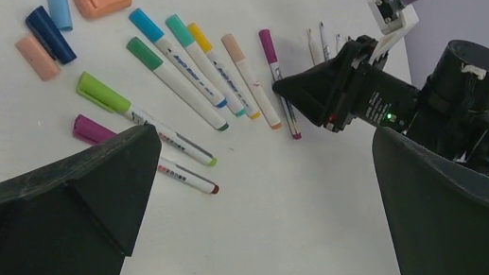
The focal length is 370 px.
**Question:** right shift needed to reach the blue cap at pixel (x=137, y=16)?
**Answer:** no

**Question:** how far forward must the claw go to be level with the magenta cap at pixel (x=92, y=132)
Use cm. A rough figure will do.
**Answer:** 6 centimeters

**Question:** Is the magenta-capped pen at pixel (x=264, y=35) beyond where the jaws end up after a 10 centimeters advance along their pointing direction?
**Answer:** yes

**Question:** Is the magenta cap at pixel (x=92, y=132) located at the right of the gripper, in this picture?
**Answer:** no

**Question:** if the hand moves 20 centimeters straight ahead, does it still fall short of the blue cap at pixel (x=137, y=16)
**Answer:** no

